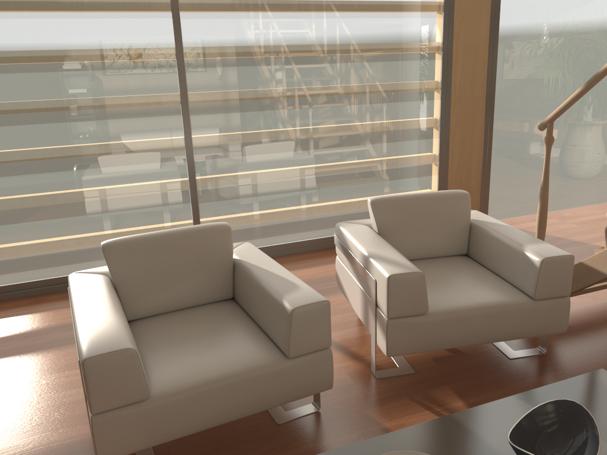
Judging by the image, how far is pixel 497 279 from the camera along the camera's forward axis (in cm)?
256

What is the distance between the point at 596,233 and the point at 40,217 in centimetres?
436

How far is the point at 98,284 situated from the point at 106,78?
71.3 inches

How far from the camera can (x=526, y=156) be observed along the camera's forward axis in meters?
4.90

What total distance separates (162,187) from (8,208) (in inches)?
39.4

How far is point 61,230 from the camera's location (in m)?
3.62

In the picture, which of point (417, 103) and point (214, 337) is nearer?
point (214, 337)

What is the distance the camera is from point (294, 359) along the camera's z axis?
198 centimetres

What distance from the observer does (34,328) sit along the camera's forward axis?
3.15 m

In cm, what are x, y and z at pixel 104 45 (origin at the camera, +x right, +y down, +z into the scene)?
(-130, -119, 343)

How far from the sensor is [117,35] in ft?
11.3

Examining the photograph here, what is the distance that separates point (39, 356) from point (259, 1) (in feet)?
8.80

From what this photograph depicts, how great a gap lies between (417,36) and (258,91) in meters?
1.39

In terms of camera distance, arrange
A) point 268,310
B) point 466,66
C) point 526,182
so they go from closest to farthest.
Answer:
1. point 268,310
2. point 466,66
3. point 526,182

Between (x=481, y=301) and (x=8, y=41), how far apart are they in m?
3.13

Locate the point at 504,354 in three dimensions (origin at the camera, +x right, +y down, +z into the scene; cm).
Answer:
(101, 64, 265)

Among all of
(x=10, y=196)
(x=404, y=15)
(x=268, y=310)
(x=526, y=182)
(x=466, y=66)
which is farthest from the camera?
(x=526, y=182)

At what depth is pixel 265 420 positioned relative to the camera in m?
2.21

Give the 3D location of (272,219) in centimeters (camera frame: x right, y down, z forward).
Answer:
(-24, -6, 413)

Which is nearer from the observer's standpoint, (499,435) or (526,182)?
(499,435)

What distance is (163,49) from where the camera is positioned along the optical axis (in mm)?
3565

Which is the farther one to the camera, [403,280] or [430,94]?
[430,94]

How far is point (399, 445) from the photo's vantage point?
1.60 meters
